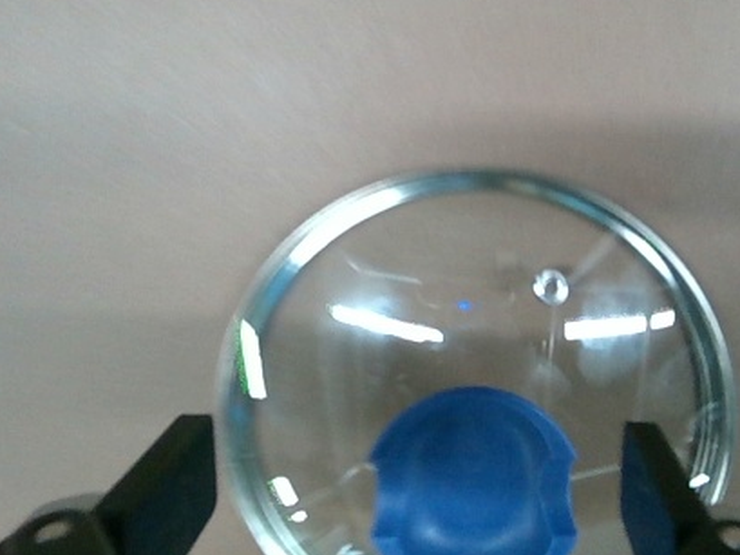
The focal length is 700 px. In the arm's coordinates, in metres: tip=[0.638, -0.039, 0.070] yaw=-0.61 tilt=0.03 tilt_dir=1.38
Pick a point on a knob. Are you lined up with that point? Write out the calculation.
Knob: pixel (474, 490)
Spot straight below the gripper: (424, 433)
Gap right in the image ≈ 0.012 m
Gap up in the image ≈ -0.016 m
Image right, in the arm's axes = (cos(yaw), sin(yaw)) = (cos(-0.61), sin(-0.61)) = (0.820, -0.573)
Image up, in the arm's axes = (-sin(yaw), cos(yaw)) = (0.573, 0.820)
Move = gap right × image right + gap up × image up = 0.012 × (0.820, -0.573) + (-0.016) × (0.573, 0.820) = (0.001, -0.020) m
Target = tip + move = (0.638, -0.039) + (0.001, -0.020) = (0.639, -0.059) m
Length of the move = √(0.001² + (-0.020)²) = 0.02002 m
Lined up (within 0.02 m)? 0.02002 ≥ 0.02, so no
